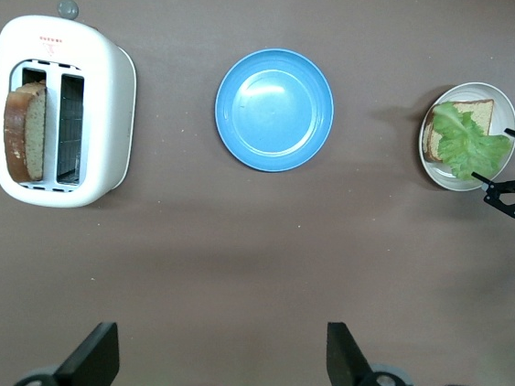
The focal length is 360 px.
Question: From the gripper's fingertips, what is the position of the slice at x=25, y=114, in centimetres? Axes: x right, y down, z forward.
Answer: (-21.4, -14.5, 19.2)

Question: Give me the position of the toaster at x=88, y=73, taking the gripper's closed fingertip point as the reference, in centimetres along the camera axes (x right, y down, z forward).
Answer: (-17.4, -20.4, 24.5)

